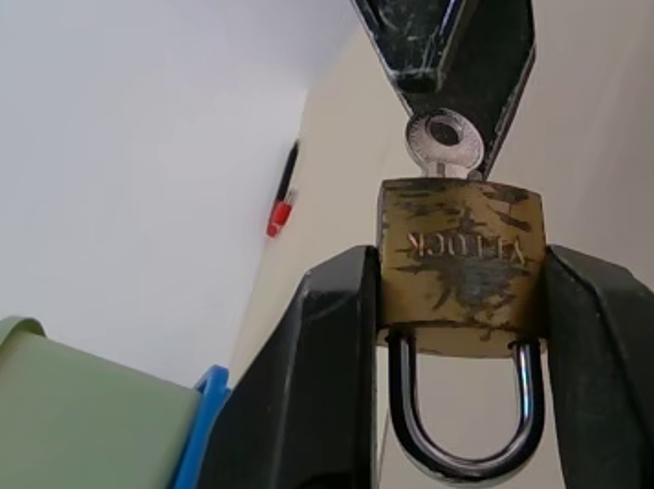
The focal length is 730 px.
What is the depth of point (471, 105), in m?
0.10
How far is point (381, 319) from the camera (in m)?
0.09
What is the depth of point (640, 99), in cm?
25.4
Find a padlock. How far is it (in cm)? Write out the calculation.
Location: (462, 242)
Endpoints: (461, 180), (461, 482)
Size in pixels = 482 - 180 = 302 px
True size ≈ 3.9 cm
Distance = focal length · true size / size in pixels = 730 · 3.9 / 302 = 9.4 cm
